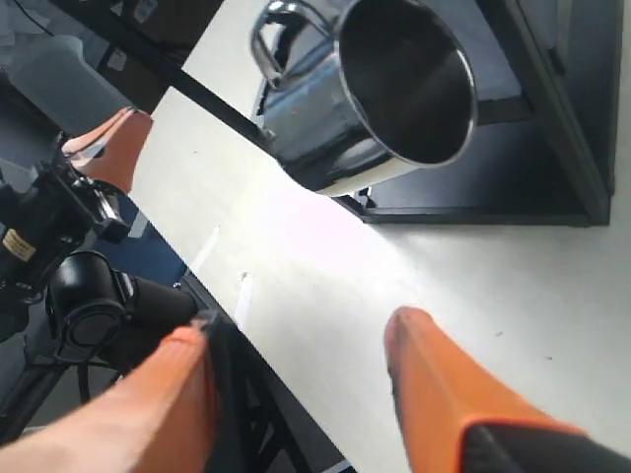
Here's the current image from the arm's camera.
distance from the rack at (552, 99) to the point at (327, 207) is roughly 0.338 m
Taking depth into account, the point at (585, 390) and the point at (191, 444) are 0.343 m apart.
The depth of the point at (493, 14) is 0.205 m.
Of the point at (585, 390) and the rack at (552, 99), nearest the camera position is the rack at (552, 99).
